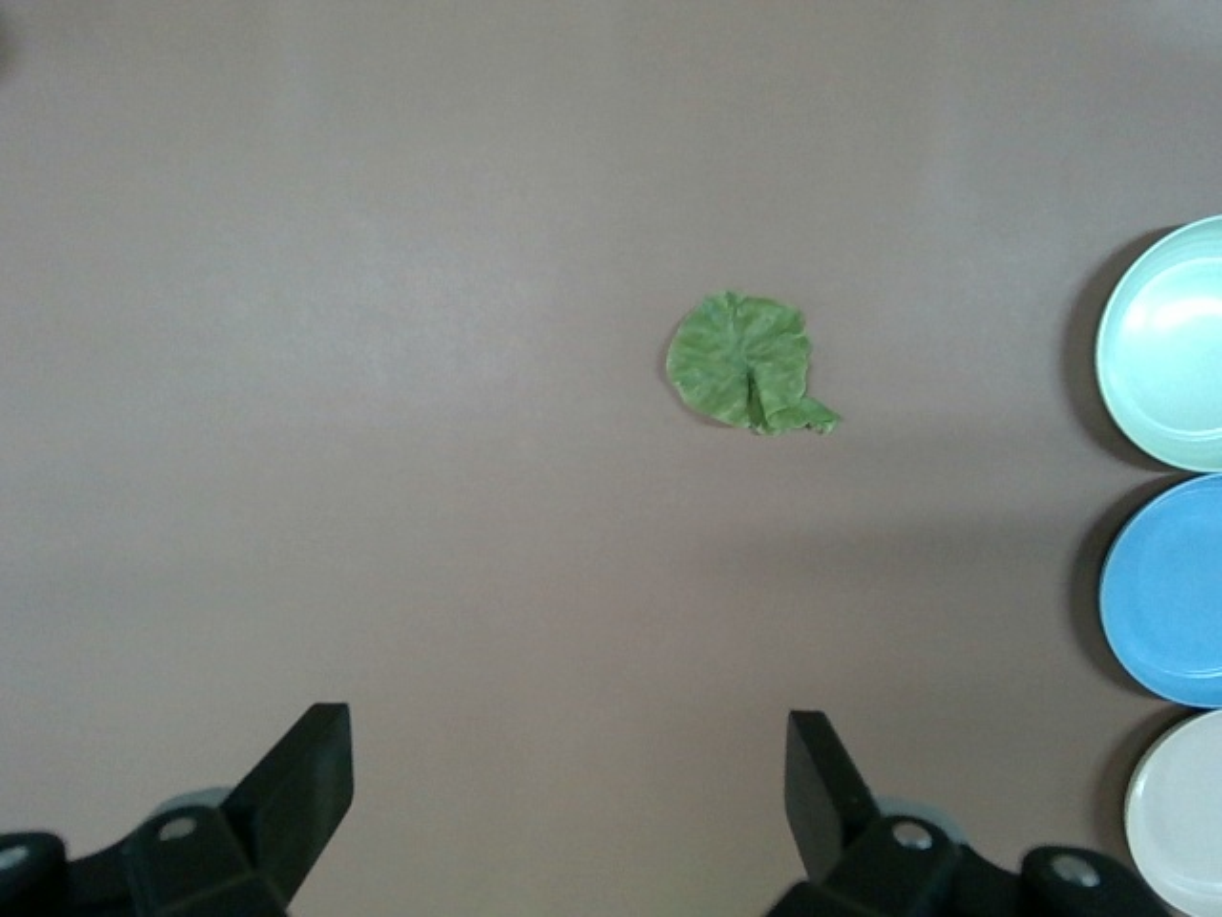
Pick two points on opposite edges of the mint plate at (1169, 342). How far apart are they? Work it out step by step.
Real span ≈ 17.0 cm
Edge pixels: (1158, 241), (1158, 459)
Span in pixels = 459 - 241 = 218 px
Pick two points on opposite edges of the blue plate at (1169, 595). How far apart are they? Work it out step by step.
Real span ≈ 16.8 cm
Edge pixels: (1159, 495), (1159, 696)
Span in pixels = 696 - 495 = 201 px
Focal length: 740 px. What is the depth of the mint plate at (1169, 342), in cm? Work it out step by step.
Depth = focal length × real span / span in pixels = 740 × 17.0 / 218 = 57.7 cm
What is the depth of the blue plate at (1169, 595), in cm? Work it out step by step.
Depth = focal length × real span / span in pixels = 740 × 16.8 / 201 = 61.9 cm
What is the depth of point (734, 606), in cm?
63.5
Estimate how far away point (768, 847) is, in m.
0.661
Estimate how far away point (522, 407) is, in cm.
61.8
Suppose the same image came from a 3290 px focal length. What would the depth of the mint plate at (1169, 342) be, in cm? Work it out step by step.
Depth = focal length × real span / span in pixels = 3290 × 17.0 / 218 = 256.6 cm
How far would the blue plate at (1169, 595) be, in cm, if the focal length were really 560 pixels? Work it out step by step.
Depth = focal length × real span / span in pixels = 560 × 16.8 / 201 = 46.8 cm
